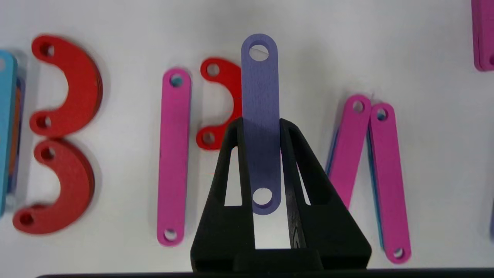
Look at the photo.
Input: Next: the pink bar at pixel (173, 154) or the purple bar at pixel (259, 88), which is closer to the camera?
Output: the purple bar
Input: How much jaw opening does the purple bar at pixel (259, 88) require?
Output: about 1.7 centimeters
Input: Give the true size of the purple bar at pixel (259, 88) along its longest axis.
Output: about 8.8 centimeters
